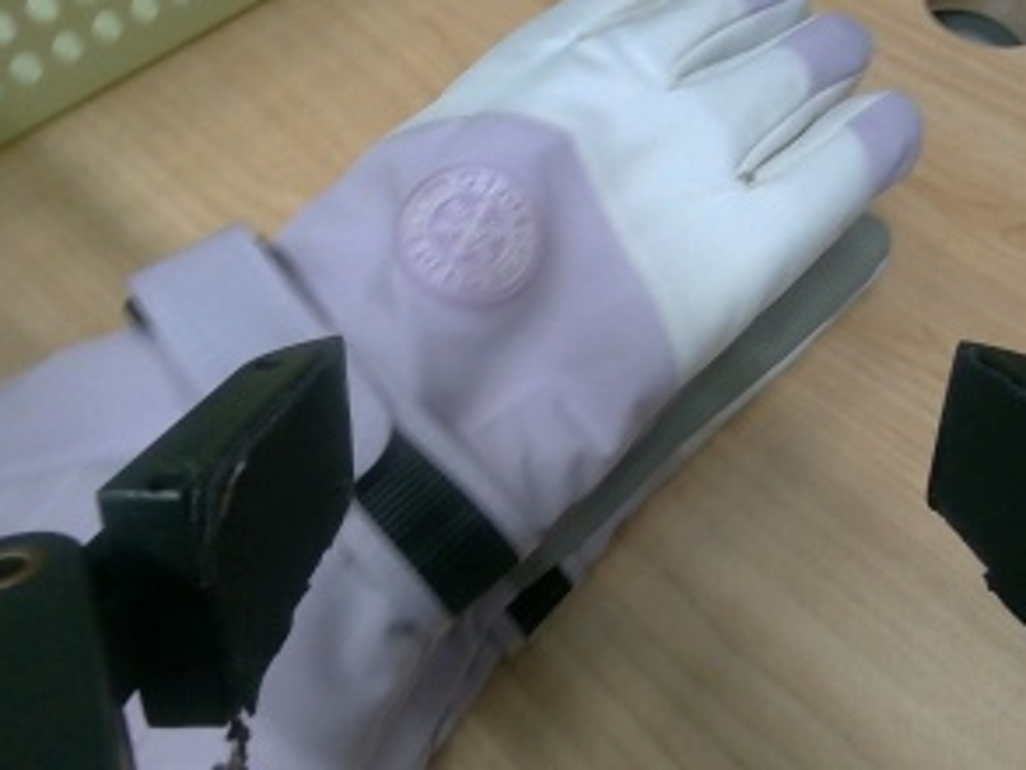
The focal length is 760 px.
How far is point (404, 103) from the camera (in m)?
0.279
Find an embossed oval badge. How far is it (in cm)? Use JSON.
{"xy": [470, 225], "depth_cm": 15.2}
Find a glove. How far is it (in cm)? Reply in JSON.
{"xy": [548, 250], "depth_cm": 15.6}
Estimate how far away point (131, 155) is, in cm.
26.3
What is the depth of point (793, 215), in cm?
16.6
